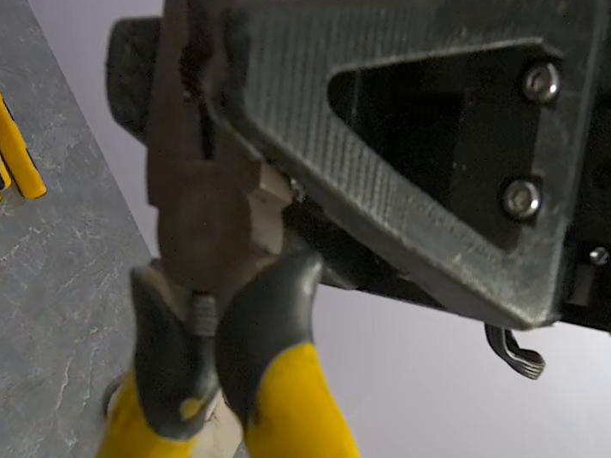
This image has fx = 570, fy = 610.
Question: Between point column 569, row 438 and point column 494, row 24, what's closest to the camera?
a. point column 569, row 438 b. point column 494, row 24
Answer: b. point column 494, row 24

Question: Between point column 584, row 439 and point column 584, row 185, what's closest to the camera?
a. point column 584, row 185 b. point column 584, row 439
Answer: a. point column 584, row 185

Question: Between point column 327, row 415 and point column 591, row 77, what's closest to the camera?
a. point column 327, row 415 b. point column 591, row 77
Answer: a. point column 327, row 415

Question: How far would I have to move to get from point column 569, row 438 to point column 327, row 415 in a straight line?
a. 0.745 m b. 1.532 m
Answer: a. 0.745 m

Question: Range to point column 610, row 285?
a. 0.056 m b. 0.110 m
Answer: b. 0.110 m

